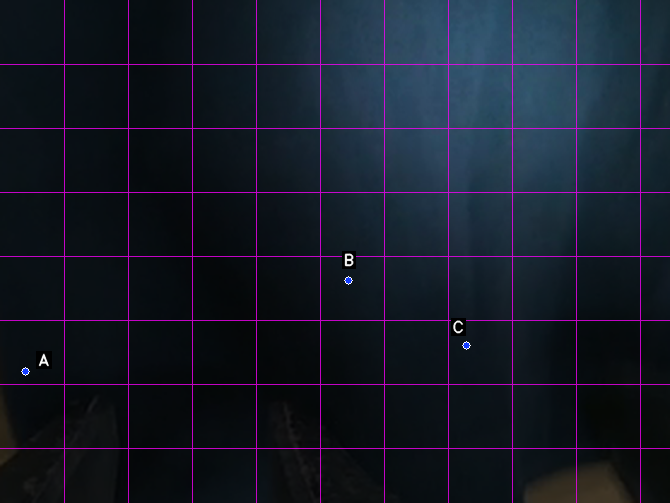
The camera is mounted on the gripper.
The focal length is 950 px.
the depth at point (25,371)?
15.1 centimetres.
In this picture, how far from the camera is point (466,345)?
18.2 centimetres.
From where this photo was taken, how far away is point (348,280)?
16.6 centimetres.
